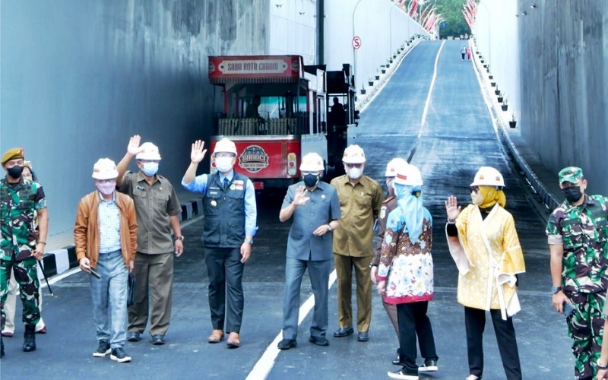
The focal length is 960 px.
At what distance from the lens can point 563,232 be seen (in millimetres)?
7039

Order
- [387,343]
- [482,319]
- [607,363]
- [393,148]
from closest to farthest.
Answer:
1. [607,363]
2. [482,319]
3. [387,343]
4. [393,148]

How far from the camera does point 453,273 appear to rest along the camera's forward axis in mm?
13586

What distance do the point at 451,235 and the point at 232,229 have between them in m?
2.46

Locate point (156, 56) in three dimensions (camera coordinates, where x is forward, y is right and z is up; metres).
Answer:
(23.58, -3.63, 3.28)

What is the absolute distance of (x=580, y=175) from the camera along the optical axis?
23.2 ft

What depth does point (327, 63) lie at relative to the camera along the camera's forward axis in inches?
2328

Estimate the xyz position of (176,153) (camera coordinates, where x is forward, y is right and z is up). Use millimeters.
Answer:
(25641, -3401, 965)

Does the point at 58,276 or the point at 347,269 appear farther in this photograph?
the point at 58,276

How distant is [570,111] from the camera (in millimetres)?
24188

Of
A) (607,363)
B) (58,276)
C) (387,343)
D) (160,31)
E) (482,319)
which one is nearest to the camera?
(607,363)

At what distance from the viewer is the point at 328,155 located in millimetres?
30297

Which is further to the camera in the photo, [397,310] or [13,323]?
[13,323]

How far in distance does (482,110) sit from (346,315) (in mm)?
50820

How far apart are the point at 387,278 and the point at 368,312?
144 cm

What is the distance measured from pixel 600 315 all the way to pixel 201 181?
393cm

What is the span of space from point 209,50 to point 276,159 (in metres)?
9.11

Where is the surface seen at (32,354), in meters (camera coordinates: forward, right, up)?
(8.64, -2.45, -1.48)

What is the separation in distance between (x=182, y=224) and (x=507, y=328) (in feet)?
44.8

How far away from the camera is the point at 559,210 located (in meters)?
7.10

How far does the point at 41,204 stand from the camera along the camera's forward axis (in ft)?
29.5

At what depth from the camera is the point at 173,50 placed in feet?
83.1

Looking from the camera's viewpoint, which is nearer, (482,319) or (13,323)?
(482,319)
